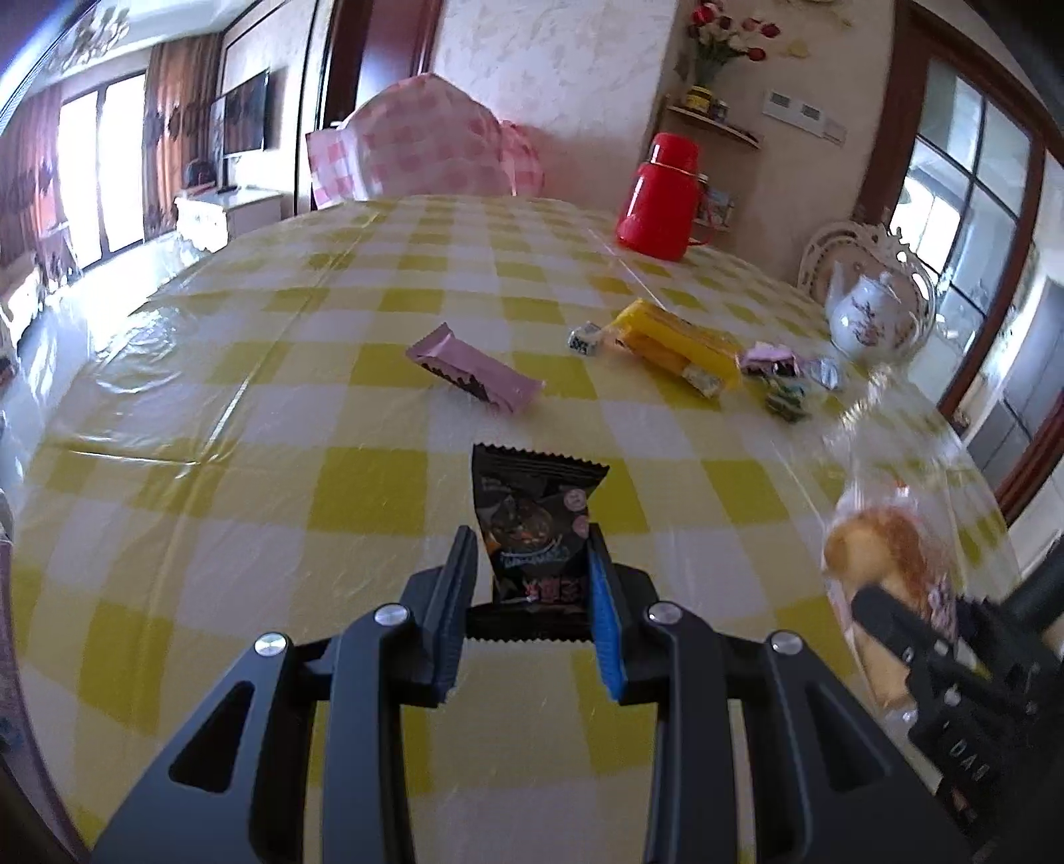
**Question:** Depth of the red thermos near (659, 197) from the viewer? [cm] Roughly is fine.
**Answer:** Approximately 60 centimeters.

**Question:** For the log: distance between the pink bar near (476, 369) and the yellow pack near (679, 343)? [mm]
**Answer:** Approximately 170 millimeters.

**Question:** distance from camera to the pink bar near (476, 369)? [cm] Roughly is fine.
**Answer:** Approximately 24 centimeters.

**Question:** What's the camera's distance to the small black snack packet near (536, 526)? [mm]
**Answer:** Approximately 110 millimeters.

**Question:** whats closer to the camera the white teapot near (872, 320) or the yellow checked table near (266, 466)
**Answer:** The yellow checked table.

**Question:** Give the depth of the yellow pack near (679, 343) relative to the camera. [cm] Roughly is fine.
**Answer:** Approximately 31 centimeters.

